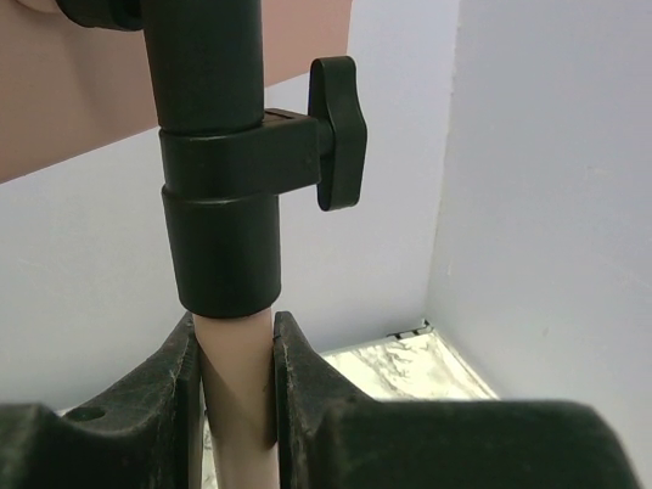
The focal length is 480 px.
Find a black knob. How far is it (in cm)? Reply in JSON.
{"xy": [333, 104], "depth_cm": 10.7}
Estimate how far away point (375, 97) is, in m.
0.57
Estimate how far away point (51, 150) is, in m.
0.12
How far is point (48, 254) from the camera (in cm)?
55.9
